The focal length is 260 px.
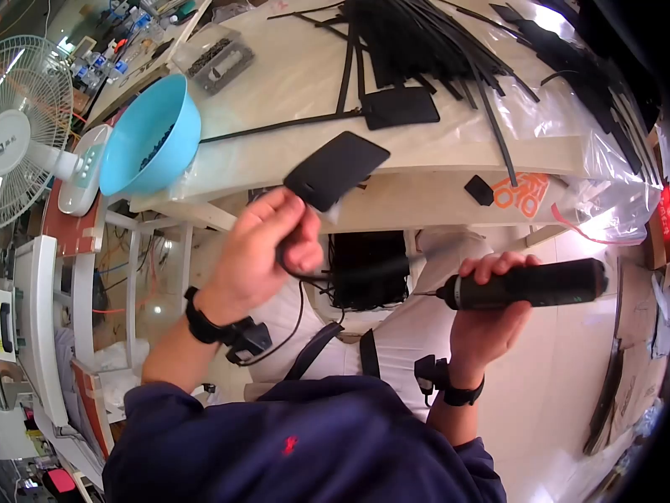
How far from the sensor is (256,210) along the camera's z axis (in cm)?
23.6

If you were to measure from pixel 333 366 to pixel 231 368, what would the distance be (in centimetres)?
91.0

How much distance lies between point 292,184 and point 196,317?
17.2cm

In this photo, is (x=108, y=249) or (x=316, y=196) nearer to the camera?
(x=316, y=196)

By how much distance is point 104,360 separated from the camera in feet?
2.821

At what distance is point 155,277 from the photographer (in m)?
1.260

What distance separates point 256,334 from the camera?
259mm

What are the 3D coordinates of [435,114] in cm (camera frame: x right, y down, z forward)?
(13.7, -17.7, 28.5)

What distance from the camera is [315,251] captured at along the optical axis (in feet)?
0.809

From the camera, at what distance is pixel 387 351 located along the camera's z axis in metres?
0.451

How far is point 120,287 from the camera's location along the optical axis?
4.338 feet

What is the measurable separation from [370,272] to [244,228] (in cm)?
69.4

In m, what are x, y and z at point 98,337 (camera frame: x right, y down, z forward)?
(-1.769, 0.682, 1.247)

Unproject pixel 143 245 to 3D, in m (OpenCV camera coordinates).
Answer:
(-1.243, -0.040, 1.346)

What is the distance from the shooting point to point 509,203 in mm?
581

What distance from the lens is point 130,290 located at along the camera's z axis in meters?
1.040

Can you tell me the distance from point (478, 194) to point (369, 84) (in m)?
0.454

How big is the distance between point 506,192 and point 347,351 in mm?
585

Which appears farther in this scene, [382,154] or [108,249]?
[108,249]

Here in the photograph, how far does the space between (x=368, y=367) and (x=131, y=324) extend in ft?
4.192
